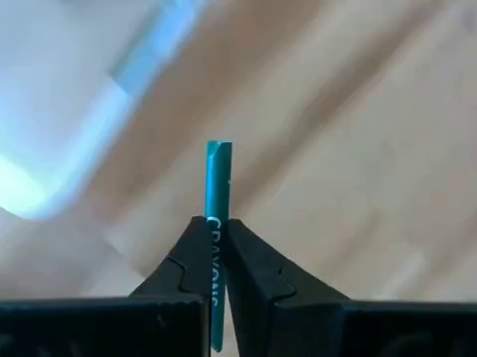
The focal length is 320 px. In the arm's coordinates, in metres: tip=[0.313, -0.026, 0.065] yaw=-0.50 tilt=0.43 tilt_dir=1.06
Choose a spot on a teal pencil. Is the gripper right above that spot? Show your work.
Teal pencil: at (218, 178)
Spot straight below the gripper: (213, 226)
Offset right in the image ≈ -0.002 m
Offset up in the image ≈ 0.019 m
Image right, in the arm's axes = (cos(yaw), sin(yaw)) = (cos(-0.50), sin(-0.50)) = (0.878, -0.479)
Image up, in the arm's axes = (-sin(yaw), cos(yaw)) = (0.479, 0.878)
Move = offset right * image right + offset up * image up = -0.002 * (0.878, -0.479) + 0.019 * (0.479, 0.878) = (0.007, 0.018) m
New position = tip + move = (0.313, -0.026) + (0.007, 0.018) = (0.320, -0.008) m
Length of the move = sqrt(0.007^2 + 0.018^2) = 0.019 m
Lined up (within 0.02 m)? 0.019 < 0.02, so yes
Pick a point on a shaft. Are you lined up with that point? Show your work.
Shaft: at (215, 230)
Spot straight below the gripper: (213, 226)
Offset right in the image ≈ -0.003 m
Offset up in the image ≈ 0.004 m
Image right, in the arm's axes = (cos(yaw), sin(yaw)) = (cos(-0.50), sin(-0.50)) = (0.878, -0.479)
Image up, in the arm's axes = (-sin(yaw), cos(yaw)) = (0.479, 0.878)
Move = offset right * image right + offset up * image up = -0.003 * (0.878, -0.479) + 0.004 * (0.479, 0.878) = (-0.001, 0.005) m
New position = tip + move = (0.313, -0.026) + (-0.001, 0.005) = (0.312, -0.021) m
Length of the move = sqrt((-0.001)^2 + 0.005^2) = 0.005 m
Lined up (within 0.02 m)? 0.005 < 0.02, so yes
